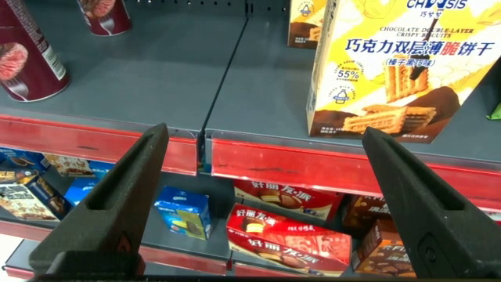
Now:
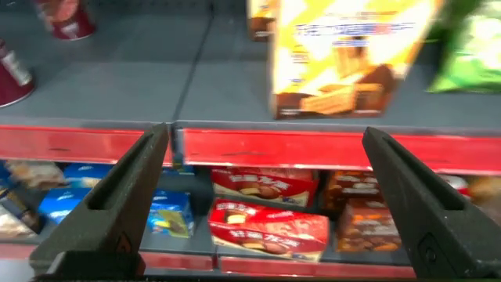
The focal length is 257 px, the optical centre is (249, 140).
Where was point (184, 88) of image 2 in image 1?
[215, 94]
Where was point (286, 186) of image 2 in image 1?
[309, 197]
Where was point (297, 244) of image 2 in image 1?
[315, 260]
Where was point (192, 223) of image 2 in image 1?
[209, 226]
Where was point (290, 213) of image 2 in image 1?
[312, 228]
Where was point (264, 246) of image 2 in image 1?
[281, 258]
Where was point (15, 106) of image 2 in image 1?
[50, 101]
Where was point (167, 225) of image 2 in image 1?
[185, 225]
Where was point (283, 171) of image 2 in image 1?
hidden
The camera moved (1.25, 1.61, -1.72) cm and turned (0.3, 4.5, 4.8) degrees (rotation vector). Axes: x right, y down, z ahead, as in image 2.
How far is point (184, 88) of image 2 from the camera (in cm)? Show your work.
In image 1: (215, 94)
Lens distortion: small
Without the rotation = (215, 94) rotated by (-0.3, -4.5, -4.8) degrees = (191, 99)
Parallax in y = 99 − 88 = 11 px
Pixels from centre = 99 − 140 = -41 px
Depth = (focal length × move down − pixels from centre × move ahead) ÷ parallax = (257 × 1.61 − (-41) × (-1.72)) ÷ 11 = (413.77 − 70.52) ÷ 11 = 343.25 ÷ 11 = 31.2 cm
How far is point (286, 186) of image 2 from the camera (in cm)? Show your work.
In image 1: (309, 197)
Lens distortion: small
Without the rotation = (309, 197) rotated by (-0.3, -4.5, -4.8) degrees = (293, 193)
Parallax in x = 293 − 286 = 7 px, too small to triangulate
Depth ≈ 62.0 cm
